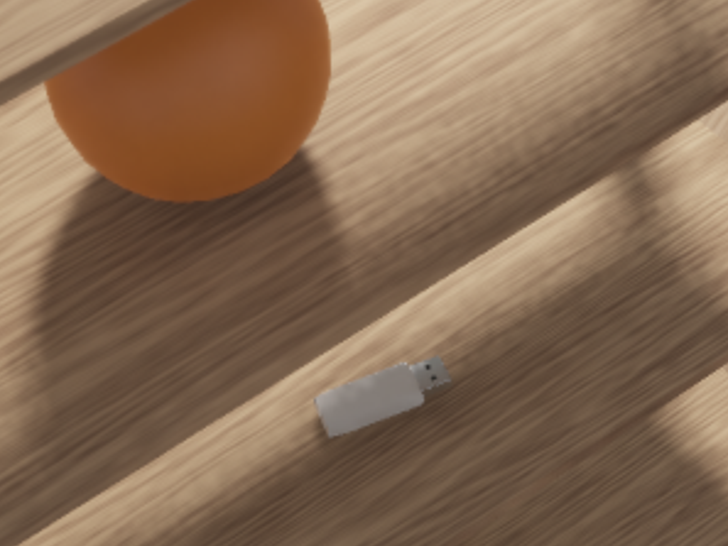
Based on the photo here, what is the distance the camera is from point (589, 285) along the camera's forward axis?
26.55 inches

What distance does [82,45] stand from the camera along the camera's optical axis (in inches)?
15.04

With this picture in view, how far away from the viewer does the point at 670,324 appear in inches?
25.95

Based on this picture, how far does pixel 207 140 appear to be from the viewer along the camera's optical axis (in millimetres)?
488

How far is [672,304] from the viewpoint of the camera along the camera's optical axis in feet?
2.181

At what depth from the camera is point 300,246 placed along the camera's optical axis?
1.704ft

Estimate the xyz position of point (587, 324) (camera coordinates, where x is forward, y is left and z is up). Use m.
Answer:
(0.663, -0.080, -0.019)

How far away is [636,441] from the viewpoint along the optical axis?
0.791 meters

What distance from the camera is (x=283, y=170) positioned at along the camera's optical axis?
21.22 inches

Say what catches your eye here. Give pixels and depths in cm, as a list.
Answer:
- plug (381, 395): 63.9 cm
